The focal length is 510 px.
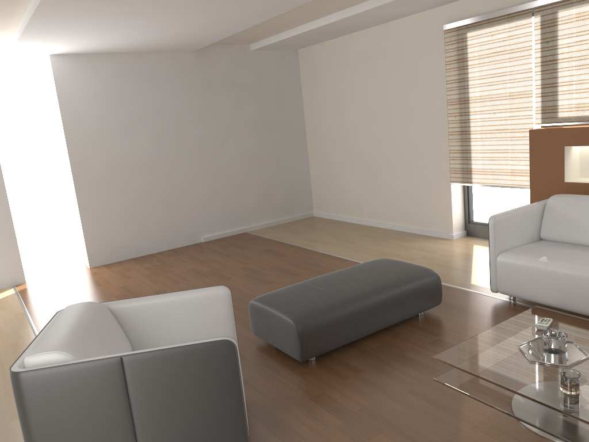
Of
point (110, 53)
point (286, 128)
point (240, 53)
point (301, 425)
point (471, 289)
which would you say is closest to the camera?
point (301, 425)

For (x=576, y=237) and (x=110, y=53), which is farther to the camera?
(x=110, y=53)

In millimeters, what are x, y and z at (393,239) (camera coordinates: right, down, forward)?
(1177, 216, 6086)

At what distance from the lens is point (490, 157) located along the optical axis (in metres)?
5.17

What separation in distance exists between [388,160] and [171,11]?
323cm

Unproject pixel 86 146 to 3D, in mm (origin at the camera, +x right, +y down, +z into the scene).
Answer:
(-2468, -884, 6055)

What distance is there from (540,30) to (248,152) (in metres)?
4.02

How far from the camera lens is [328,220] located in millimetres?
7546

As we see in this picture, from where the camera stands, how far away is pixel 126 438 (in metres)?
2.12

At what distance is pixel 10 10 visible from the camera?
13.3 feet

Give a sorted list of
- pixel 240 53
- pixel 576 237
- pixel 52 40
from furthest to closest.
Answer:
pixel 240 53, pixel 52 40, pixel 576 237

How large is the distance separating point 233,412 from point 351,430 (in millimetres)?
669

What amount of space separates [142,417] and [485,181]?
4.27 metres

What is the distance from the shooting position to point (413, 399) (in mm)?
2711

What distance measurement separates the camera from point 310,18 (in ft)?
18.6

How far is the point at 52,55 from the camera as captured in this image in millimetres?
5753

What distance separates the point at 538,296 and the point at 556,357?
51.2 inches

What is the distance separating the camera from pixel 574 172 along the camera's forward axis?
4.57 meters

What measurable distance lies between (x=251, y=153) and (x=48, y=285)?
3.16 m

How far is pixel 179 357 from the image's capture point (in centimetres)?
209

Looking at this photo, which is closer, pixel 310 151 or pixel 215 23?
pixel 215 23

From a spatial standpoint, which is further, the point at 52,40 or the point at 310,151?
the point at 310,151

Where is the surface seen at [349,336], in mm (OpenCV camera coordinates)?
(354, 744, 3289)
